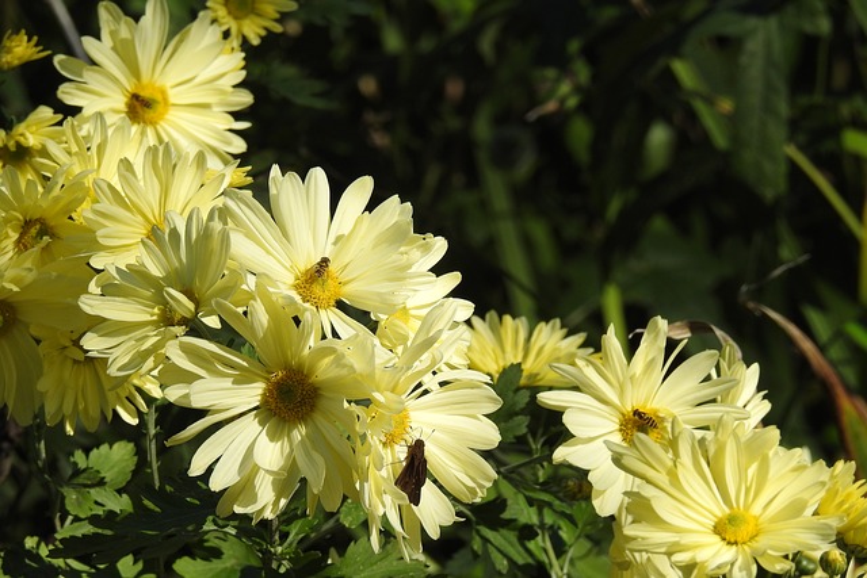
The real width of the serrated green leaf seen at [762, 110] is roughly 2.4 centimeters.
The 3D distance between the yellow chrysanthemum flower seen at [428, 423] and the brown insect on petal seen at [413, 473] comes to 2.2 centimeters.
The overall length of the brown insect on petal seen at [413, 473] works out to 1.7 centimeters.
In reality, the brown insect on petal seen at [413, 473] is 0.7 centimeters wide.
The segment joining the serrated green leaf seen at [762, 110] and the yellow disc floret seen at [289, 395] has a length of 40.6 centimeters.
